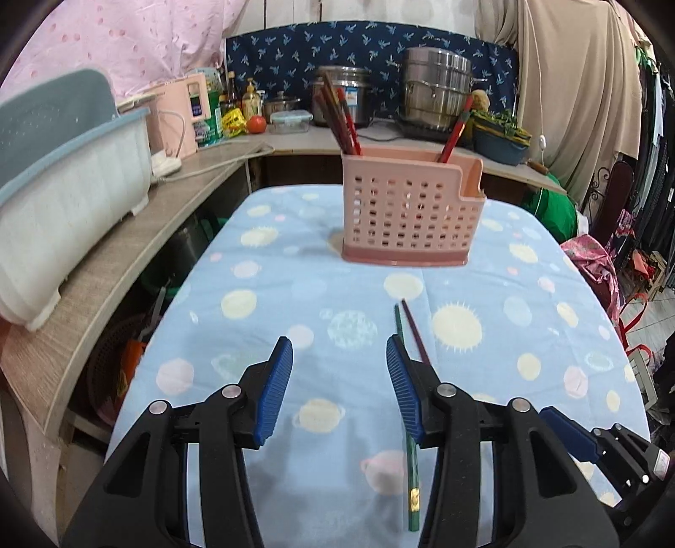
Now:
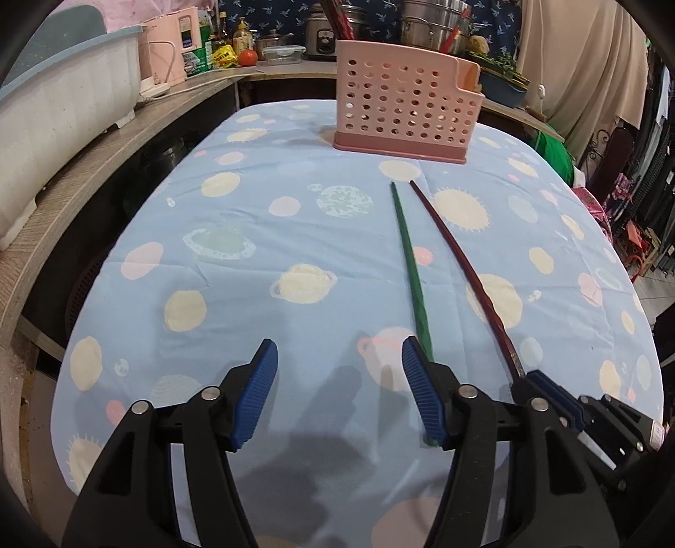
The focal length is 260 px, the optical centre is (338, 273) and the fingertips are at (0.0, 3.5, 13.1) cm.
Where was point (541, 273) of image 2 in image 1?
[527, 380]
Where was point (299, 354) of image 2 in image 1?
[313, 468]
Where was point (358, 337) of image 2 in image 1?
[361, 458]
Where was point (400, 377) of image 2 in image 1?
[394, 482]
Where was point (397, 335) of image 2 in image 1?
[392, 455]
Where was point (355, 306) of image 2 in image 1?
[359, 434]
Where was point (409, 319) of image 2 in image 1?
[402, 444]
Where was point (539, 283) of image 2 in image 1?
[523, 391]
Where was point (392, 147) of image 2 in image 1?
[397, 257]
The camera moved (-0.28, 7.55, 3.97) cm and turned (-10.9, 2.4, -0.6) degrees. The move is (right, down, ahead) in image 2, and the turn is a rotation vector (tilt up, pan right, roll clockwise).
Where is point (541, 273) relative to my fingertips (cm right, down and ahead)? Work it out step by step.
Same point in image 1: (527, 380)
Lens distortion: too large to triangulate
Estimated depth: about 19.3 cm
Right of the camera: about 19.5 cm
Down from the camera: about 0.0 cm
From the fingertips = (right, down, depth) - fingertips = (19.5, 0.0, 19.3) - (0.0, 3.5, 13.1) = (19.5, -3.5, 6.2) cm
Would the fingertips close on that exact spot? no
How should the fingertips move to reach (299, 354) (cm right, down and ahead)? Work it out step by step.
Same point in image 1: (313, 468)
Lens distortion: too large to triangulate
Estimated depth: about 14.8 cm
Right of the camera: about -2.3 cm
Down from the camera: about 4.8 cm
From the fingertips = (right, down, depth) - fingertips = (-2.3, 4.8, 14.8) - (0.0, 3.5, 13.1) = (-2.3, 1.3, 1.7) cm
Would the fingertips close on that exact spot? maybe
